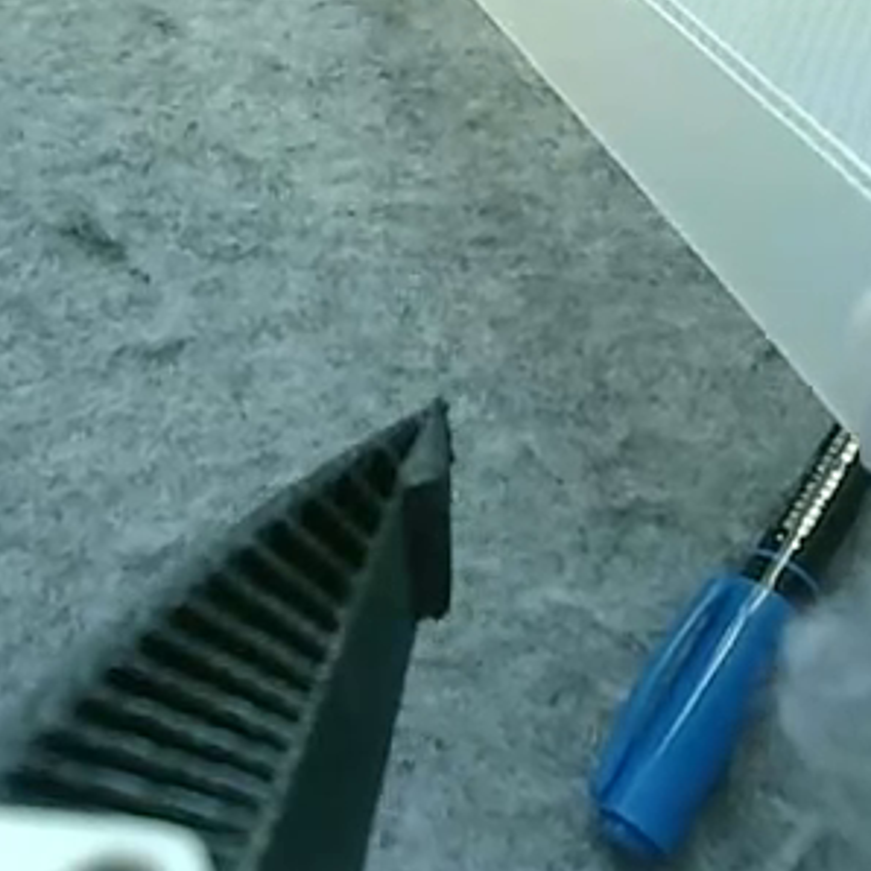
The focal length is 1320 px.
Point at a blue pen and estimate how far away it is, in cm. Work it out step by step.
Location: (694, 711)
Opposite edges: (686, 616), (772, 660)
Size in the image = √((772 - 686)² + (660 - 616)²) = 97 px
True size ≈ 1.4 cm
Distance = focal length × true size / size in the image = 1320 × 1.4 / 97 = 19.1 cm
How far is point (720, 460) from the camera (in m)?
0.216
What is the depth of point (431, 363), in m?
0.224
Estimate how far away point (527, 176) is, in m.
0.244
